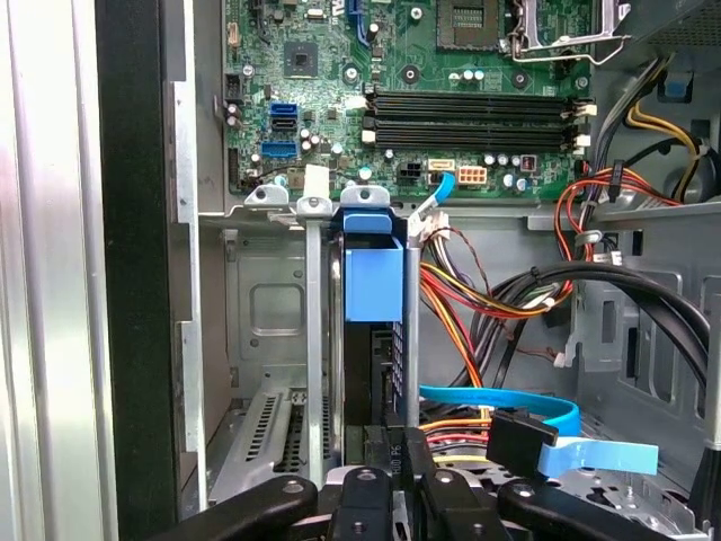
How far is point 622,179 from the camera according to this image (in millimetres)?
274

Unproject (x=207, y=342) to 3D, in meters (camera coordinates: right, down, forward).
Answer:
(-0.086, 0.037, 0.250)

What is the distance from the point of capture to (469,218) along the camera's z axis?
1.038 feet

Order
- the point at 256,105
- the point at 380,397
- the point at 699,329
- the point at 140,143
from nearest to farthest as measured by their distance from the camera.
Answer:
1. the point at 140,143
2. the point at 380,397
3. the point at 699,329
4. the point at 256,105

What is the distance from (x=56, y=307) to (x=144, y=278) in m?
0.22

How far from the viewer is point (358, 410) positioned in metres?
0.17

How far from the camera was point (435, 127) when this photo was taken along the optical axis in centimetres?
29.4

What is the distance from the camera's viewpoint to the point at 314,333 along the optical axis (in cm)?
16.4

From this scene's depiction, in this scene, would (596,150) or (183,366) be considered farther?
(596,150)

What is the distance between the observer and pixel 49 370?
305 millimetres

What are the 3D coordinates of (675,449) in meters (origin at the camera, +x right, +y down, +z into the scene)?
(0.169, 0.093, 0.236)

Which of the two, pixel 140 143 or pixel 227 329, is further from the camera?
pixel 227 329

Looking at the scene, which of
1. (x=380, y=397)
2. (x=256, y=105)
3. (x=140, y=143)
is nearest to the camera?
(x=140, y=143)

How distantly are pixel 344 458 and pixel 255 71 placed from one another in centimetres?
24.2

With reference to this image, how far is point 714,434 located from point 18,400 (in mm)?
398

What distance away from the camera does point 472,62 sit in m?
0.30

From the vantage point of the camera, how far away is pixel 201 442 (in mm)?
150

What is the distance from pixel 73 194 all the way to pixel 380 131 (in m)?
0.21

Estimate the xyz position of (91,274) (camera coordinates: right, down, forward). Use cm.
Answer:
(-18.5, -0.1, 30.4)

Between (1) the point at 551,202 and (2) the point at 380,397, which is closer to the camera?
(2) the point at 380,397

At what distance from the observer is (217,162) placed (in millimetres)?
277

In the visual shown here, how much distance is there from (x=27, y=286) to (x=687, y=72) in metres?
0.49

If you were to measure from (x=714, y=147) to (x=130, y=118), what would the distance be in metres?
0.39
